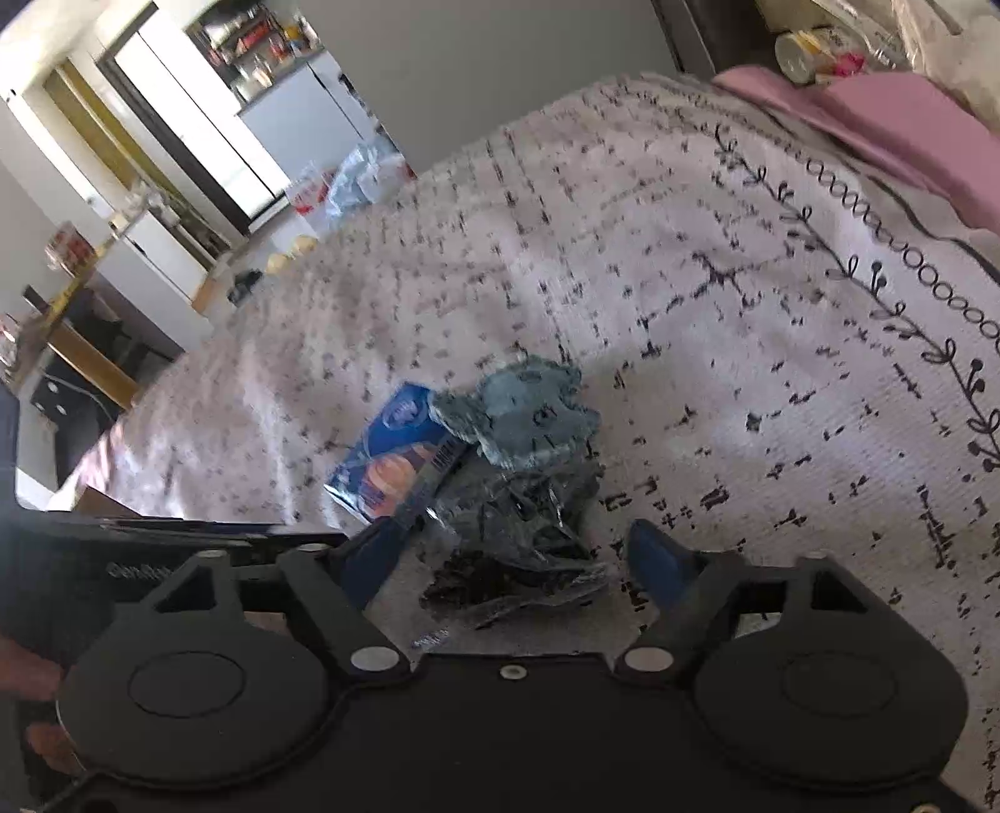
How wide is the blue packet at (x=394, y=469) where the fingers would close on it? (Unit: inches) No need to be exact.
2 in

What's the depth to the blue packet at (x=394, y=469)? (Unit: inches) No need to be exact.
8 in

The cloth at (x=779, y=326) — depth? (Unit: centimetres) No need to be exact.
17 cm

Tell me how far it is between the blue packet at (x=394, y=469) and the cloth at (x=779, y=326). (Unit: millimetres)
180 mm

